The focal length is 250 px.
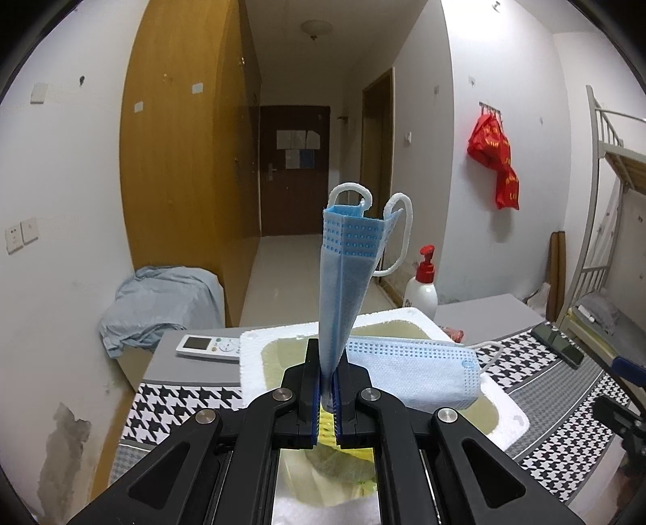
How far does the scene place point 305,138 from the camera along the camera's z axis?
10.643 feet

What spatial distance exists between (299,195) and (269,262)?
1.348m

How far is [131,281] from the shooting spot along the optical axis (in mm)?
1086

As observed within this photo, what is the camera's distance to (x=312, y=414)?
7.4cm

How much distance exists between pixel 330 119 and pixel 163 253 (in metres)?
3.154

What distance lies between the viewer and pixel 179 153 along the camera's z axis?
981 millimetres

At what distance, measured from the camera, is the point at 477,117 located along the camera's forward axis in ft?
3.349

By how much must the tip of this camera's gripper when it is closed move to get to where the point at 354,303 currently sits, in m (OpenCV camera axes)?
(0.010, -0.027, -0.050)

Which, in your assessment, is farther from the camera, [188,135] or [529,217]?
[529,217]

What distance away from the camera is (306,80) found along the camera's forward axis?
281.6 centimetres

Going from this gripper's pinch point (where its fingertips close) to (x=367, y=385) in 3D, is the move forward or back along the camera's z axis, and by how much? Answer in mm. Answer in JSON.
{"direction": "back", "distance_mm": 44}

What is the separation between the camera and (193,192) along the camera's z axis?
1087 millimetres

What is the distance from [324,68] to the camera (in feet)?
8.352

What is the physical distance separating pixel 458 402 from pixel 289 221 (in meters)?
3.826

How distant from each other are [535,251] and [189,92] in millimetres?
2654

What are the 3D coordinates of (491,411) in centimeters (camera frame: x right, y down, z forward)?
(11.7, 9.2, 12.8)

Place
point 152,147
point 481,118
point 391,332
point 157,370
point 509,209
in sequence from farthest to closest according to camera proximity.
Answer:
point 509,209 > point 481,118 > point 152,147 > point 157,370 > point 391,332

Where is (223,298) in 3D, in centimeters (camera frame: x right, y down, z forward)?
(-56.3, 9.7, 129.8)

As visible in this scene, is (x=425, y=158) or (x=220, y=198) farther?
(x=425, y=158)

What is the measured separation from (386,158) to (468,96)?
3.819 ft

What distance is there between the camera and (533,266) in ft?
5.226

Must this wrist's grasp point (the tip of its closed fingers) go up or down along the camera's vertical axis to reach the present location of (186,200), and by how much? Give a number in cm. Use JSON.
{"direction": "up", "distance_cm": 45.2}

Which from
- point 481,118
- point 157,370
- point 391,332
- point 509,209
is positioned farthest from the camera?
point 509,209

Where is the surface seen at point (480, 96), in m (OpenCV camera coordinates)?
(0.937, -1.110, 0.959)

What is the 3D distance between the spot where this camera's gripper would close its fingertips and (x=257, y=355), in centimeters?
7.7

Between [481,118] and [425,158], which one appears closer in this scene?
[481,118]

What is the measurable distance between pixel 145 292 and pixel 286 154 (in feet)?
9.844
